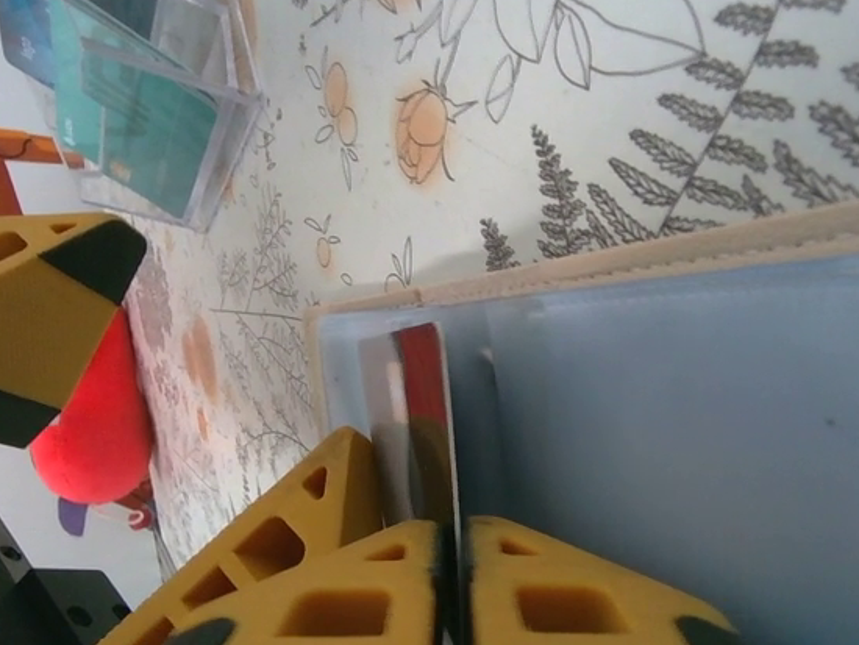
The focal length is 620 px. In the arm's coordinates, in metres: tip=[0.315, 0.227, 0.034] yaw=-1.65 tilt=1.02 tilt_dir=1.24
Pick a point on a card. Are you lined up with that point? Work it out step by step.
Card: pixel (420, 405)
Spot straight below the gripper: (529, 520)
Error right in the picture ≈ -0.013 m
Error up in the picture ≈ 0.019 m
Picture right, in the arm's axes = (cos(yaw), sin(yaw)) = (cos(-1.65), sin(-1.65)) = (-0.079, -0.997)
Picture up, in the arm's axes = (-sin(yaw), cos(yaw)) = (0.997, -0.079)
Move = error right × picture right + error up × picture up = -0.013 × (-0.079, -0.997) + 0.019 × (0.997, -0.079) = (0.020, 0.011) m
Target = tip + move = (0.315, 0.227) + (0.020, 0.011) = (0.335, 0.238) m
Length of the move = √(0.020² + 0.011²) = 0.023 m
Lined up (within 0.02 m)? 0.023 ≥ 0.02, so no
